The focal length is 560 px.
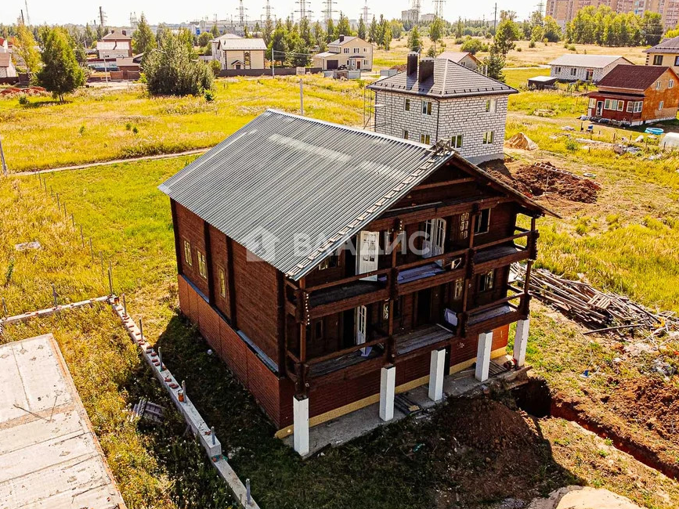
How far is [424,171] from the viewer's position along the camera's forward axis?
13256 mm

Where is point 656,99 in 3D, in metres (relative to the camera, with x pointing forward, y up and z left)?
(58.02, 16.10, -32.81)

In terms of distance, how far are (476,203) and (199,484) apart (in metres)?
9.87

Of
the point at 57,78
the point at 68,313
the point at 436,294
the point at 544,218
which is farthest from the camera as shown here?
the point at 57,78

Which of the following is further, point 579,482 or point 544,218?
point 544,218

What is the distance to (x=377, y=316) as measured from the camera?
616 inches

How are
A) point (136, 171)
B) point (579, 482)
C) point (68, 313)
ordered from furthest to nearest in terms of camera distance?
point (136, 171) → point (68, 313) → point (579, 482)

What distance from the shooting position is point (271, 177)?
16673mm

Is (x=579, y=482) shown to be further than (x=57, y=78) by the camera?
No

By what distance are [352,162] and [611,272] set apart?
14625 millimetres

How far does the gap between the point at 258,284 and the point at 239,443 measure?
13.7ft

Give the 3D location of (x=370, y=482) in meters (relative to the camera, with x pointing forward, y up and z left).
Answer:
(13.63, -5.50, -0.73)

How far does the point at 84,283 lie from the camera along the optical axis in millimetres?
22569

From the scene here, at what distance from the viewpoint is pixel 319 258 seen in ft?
40.0

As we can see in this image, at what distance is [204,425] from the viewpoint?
14844 mm

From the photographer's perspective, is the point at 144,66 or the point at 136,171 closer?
the point at 136,171

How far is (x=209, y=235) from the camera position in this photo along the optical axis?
57.2 feet

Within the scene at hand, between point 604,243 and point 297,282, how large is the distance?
785 inches

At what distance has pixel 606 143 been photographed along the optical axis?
48455 millimetres

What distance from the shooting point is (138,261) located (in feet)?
82.4

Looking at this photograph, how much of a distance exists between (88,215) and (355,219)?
74.7 feet

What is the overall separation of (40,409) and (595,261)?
22.2m

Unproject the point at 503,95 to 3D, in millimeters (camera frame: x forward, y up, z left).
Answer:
(42301, 12026, -12395)
